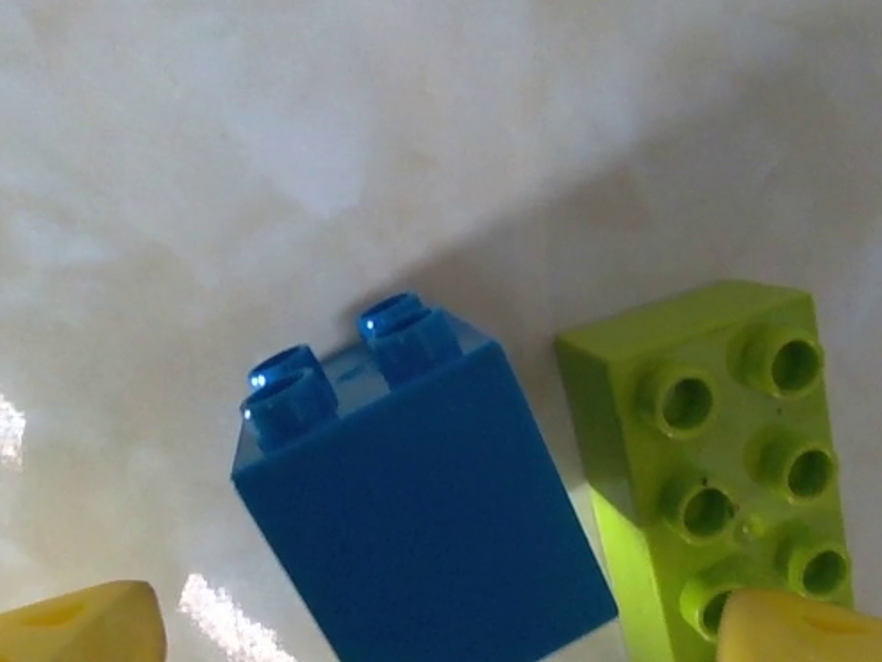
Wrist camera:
**The lime brick @ (715, 484), left of the hand or right of it? Return JSON.**
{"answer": "right"}

**vertical distance from gripper axis to the lime brick @ (715, 484) (gripper frame) (metres)? Return JSON. Positive means down.**
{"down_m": -0.014}

**From the camera, how far is the lime brick @ (715, 484) (metres)? Return JSON.**
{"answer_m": 0.097}

**In the gripper's frame, where vertically is the blue brick @ (411, 546) compared with the gripper's line of pointing (metres)? Return JSON. Use signs: + is down.**
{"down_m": -0.016}

